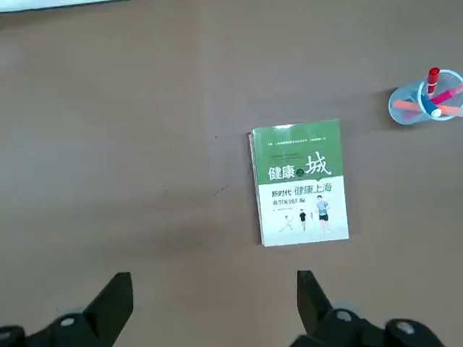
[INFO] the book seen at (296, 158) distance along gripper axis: 408 mm
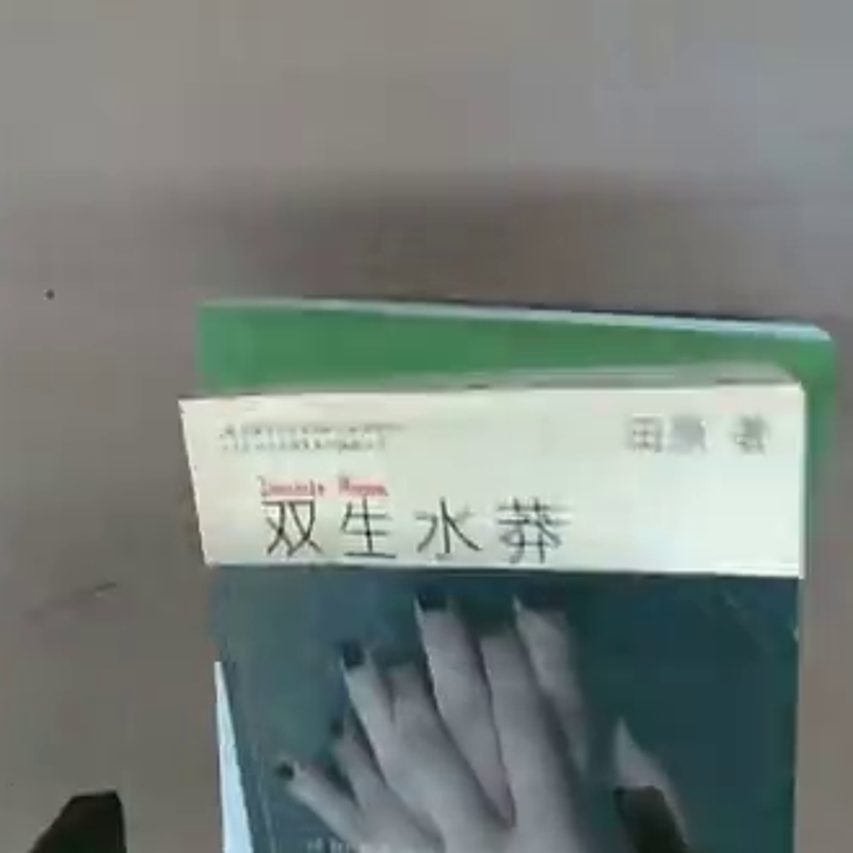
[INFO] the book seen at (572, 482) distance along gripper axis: 109 mm
